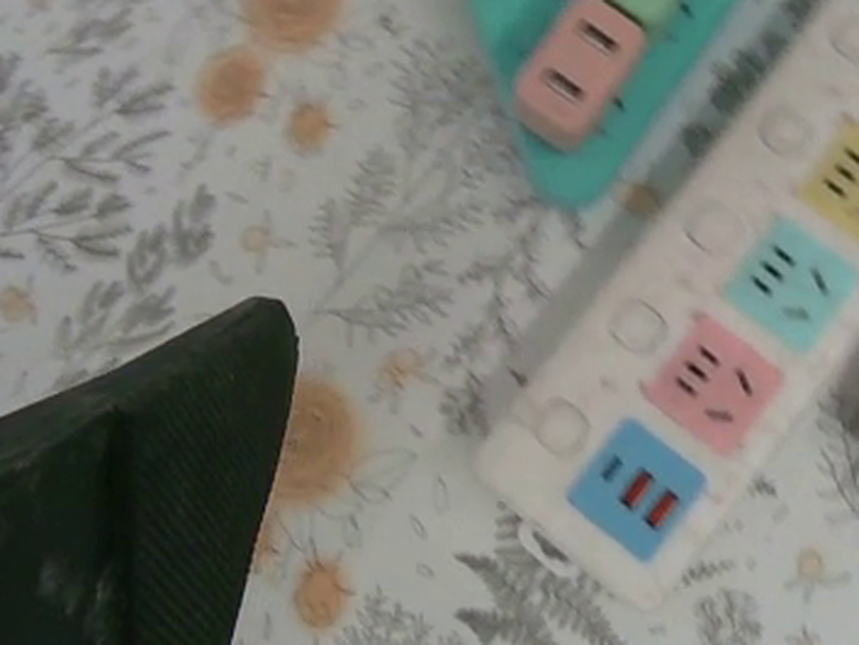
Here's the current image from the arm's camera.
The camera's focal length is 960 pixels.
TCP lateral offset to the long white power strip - 84 mm right
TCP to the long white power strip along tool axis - 134 mm
